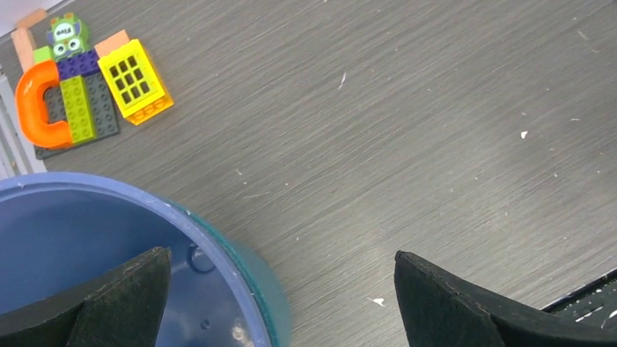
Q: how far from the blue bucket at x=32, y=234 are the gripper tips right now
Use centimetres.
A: roughly 21.0 cm
